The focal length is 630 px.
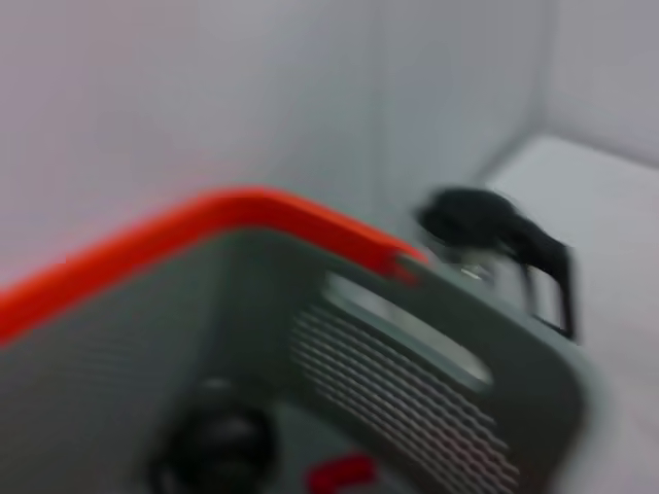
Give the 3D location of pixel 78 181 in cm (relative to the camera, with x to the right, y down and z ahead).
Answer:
(-12.8, -3.6, 33.2)

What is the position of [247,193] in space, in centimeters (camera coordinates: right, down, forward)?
(-4.7, -3.6, 39.3)

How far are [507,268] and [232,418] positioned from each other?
33.0 cm

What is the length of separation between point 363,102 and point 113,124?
21.4 cm

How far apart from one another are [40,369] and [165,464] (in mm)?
120

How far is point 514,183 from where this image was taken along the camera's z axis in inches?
29.18

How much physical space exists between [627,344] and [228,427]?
1.162ft

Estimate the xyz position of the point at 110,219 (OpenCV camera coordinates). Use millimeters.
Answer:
(-119, -18, 355)

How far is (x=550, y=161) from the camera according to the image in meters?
0.778

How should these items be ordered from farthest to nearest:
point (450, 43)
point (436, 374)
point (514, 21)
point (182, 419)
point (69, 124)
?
point (514, 21) → point (450, 43) → point (182, 419) → point (436, 374) → point (69, 124)

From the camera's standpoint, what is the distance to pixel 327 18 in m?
0.421

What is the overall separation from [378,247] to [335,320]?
0.077 metres

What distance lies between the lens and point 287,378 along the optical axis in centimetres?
47.3

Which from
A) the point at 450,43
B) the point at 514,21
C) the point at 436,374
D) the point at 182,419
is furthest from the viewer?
the point at 514,21

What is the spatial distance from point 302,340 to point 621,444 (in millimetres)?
251

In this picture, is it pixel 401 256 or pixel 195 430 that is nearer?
pixel 401 256

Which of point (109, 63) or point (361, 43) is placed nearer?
point (109, 63)

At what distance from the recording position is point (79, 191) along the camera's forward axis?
1.098 ft

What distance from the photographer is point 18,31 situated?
0.281 meters

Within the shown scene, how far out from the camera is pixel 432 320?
348 mm

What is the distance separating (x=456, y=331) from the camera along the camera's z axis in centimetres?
33.9

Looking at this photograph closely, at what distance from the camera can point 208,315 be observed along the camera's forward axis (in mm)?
421

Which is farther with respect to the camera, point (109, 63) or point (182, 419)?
point (182, 419)
